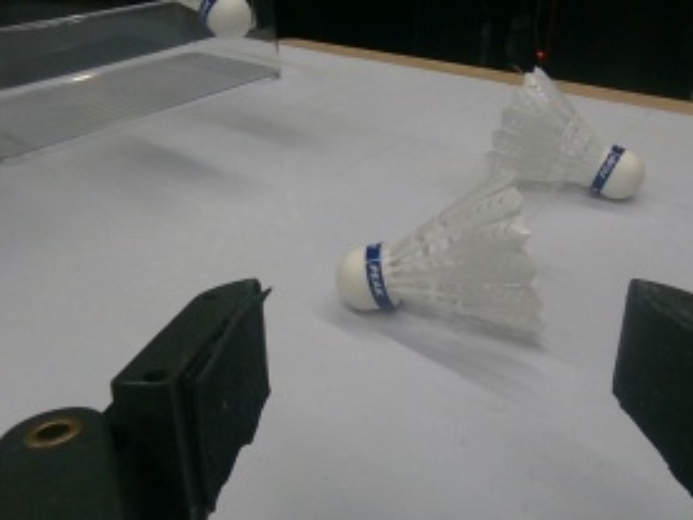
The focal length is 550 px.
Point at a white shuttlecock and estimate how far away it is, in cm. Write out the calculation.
Position in the image: (548, 149)
Edge pixels: (505, 108), (602, 195)
Span in pixels = √((602 − 505)² + (195 − 108)²) = 130 px
Real span ≈ 6.9 cm
Depth = focal length × real span ÷ span in pixels = 550 × 6.9 ÷ 130 = 29.2 cm
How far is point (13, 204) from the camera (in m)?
0.309
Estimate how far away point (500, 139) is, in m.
0.287
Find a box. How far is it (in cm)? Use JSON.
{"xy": [28, 71], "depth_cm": 34.6}
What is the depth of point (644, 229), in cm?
26.9
